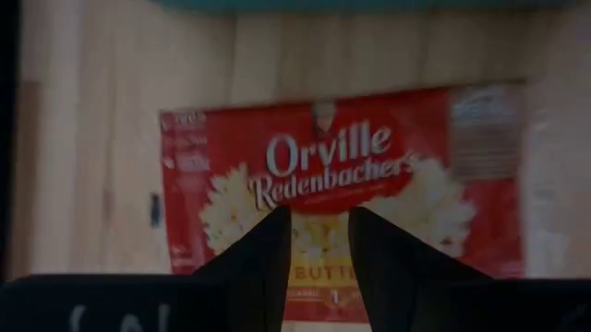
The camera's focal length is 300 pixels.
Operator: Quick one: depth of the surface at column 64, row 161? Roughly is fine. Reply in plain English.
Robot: 15 cm or so.
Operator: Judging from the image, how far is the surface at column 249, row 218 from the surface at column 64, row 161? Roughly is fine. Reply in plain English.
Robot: Roughly 11 cm.
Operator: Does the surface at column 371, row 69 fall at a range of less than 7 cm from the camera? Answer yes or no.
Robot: No.
